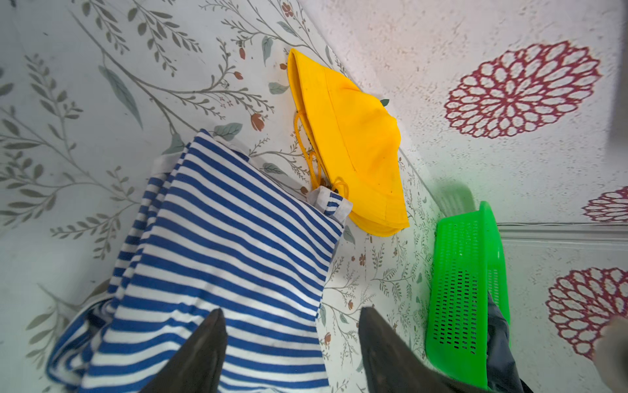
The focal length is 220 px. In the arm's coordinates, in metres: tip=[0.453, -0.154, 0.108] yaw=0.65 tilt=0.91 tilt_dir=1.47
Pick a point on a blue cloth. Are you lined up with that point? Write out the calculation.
Blue cloth: pixel (227, 244)
Spot straight below the gripper: (221, 288)
Gap right in the picture ≈ 0.003 m
Gap up in the picture ≈ 0.028 m
Picture right, in the arm's axes = (cos(yaw), sin(yaw)) = (cos(0.65), sin(0.65)) = (0.796, 0.605)
Picture up, in the arm's axes = (-sin(yaw), cos(yaw)) = (-0.605, 0.796)
Move = gap right × picture right + gap up × picture up = 0.003 × (0.796, 0.605) + 0.028 × (-0.605, 0.796) = (-0.015, 0.024) m
New position = tip + move = (0.453, -0.154) + (-0.015, 0.024) = (0.438, -0.130) m
Length of the move = √((-0.015)² + 0.024²) = 0.028 m
Lined up (within 0.02 m)? 0.028 ≥ 0.02, so no
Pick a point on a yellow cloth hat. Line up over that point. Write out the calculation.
Yellow cloth hat: pixel (352, 130)
Spot straight below the gripper: (221, 288)
Gap right in the picture ≈ 0.164 m
Gap up in the picture ≈ 0.155 m
Picture right, in the arm's axes = (cos(yaw), sin(yaw)) = (cos(0.65), sin(0.65)) = (0.796, 0.605)
Picture up, in the arm's axes = (-sin(yaw), cos(yaw)) = (-0.605, 0.796)
Move = gap right × picture right + gap up × picture up = 0.164 × (0.796, 0.605) + 0.155 × (-0.605, 0.796) = (0.037, 0.223) m
New position = tip + move = (0.453, -0.154) + (0.037, 0.223) = (0.490, 0.069) m
Length of the move = √(0.037² + 0.223²) = 0.226 m
Lined up to begin with (within 0.02 m)? 0.226 ≥ 0.02, so no
